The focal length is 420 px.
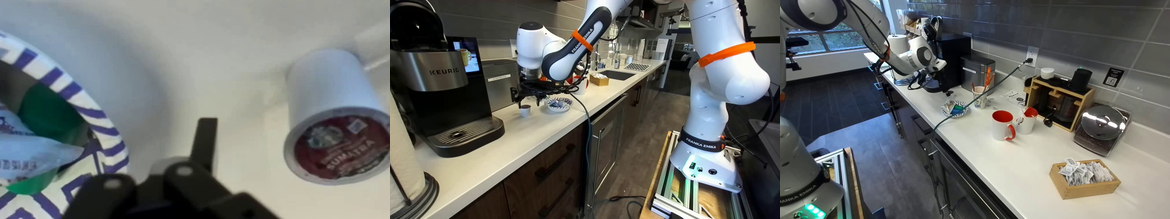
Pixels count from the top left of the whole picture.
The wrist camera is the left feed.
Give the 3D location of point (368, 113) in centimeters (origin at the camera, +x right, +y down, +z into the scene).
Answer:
(6.4, 0.2, 15.1)

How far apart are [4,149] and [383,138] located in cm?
14.4

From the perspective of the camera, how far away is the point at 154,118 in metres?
0.227

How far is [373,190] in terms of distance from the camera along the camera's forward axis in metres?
0.266

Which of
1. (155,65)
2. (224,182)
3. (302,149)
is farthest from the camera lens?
(224,182)

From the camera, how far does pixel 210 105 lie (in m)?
0.218

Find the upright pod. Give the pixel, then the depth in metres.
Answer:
(338, 120), 0.157 metres

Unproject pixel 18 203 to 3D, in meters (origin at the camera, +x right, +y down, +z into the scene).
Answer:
(-0.098, 0.052, 0.248)

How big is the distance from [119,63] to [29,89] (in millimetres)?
41

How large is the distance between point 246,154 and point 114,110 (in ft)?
0.260

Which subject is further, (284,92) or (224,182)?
(224,182)

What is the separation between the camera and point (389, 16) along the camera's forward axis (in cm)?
17.5

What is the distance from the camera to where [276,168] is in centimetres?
25.4

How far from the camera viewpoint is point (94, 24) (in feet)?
0.613

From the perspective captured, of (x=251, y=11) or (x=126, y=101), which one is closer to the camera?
(x=251, y=11)

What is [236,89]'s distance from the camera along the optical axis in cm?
20.9

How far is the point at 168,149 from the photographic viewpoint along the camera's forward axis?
245 mm
